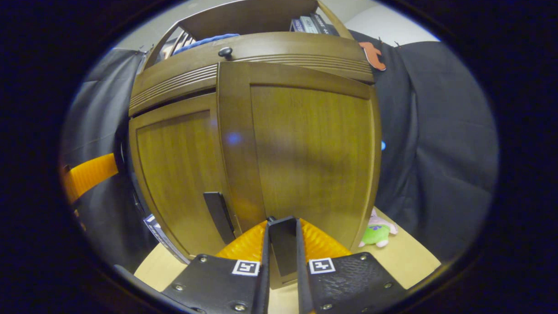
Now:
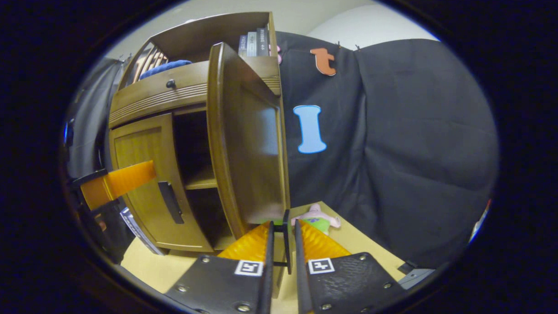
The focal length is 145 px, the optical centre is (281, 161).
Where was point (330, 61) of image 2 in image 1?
[378, 55]
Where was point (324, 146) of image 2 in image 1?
[384, 144]
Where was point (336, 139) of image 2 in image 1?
[394, 137]
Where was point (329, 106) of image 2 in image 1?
[386, 102]
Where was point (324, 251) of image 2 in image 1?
on the gripper
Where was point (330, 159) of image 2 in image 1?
[388, 159]
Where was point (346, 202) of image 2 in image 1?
[394, 206]
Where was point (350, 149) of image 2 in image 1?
[404, 149]
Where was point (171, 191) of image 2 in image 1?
[223, 203]
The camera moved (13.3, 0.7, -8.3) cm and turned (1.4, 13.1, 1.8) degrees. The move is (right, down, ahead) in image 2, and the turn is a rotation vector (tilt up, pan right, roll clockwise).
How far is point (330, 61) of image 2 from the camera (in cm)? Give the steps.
Match in image 1: (378, 55)
Lens distortion: too large to triangulate
Depth by eye ≈ 79.8 cm
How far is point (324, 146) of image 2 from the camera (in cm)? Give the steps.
Match in image 1: (384, 144)
Lens distortion: too large to triangulate
Depth by eye ≈ 91.2 cm
